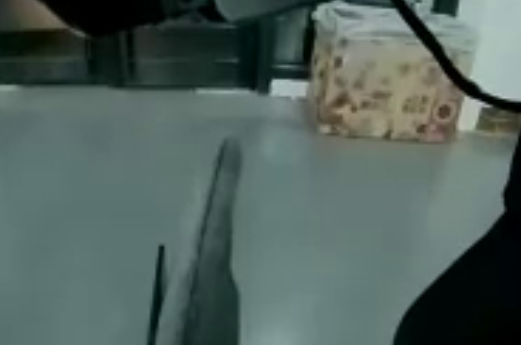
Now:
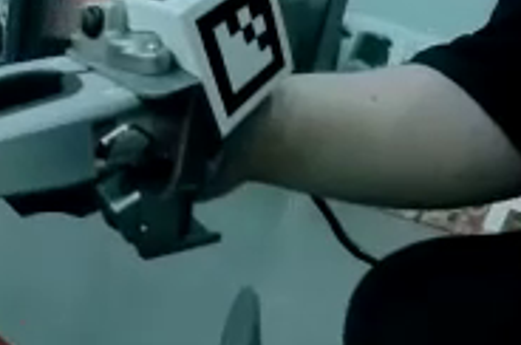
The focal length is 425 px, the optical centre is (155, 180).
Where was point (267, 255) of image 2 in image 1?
[238, 215]
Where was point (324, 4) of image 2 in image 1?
out of view
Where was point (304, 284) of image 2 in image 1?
[274, 236]
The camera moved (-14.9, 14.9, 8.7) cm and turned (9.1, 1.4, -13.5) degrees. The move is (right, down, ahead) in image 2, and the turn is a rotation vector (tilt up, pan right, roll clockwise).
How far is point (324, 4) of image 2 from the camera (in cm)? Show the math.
Match in image 1: out of view, so can't triangulate
Estimated depth ≈ 184.1 cm
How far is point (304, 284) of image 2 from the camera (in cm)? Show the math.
Match in image 1: (274, 236)
Lens distortion: too large to triangulate
Estimated depth ≈ 108.7 cm
